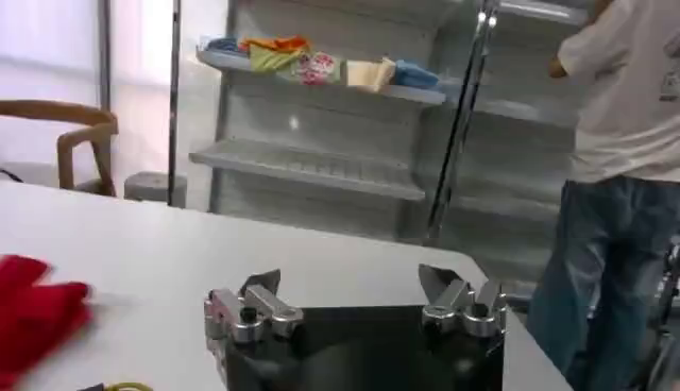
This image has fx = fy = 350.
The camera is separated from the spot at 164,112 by 185.9 centimeters.
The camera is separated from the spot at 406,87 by 124.4 centimeters.
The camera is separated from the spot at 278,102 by 160.5 centimeters.
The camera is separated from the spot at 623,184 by 95.2 centimeters.
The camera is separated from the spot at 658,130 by 91.2 centimeters.
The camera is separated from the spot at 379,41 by 153.6 centimeters.
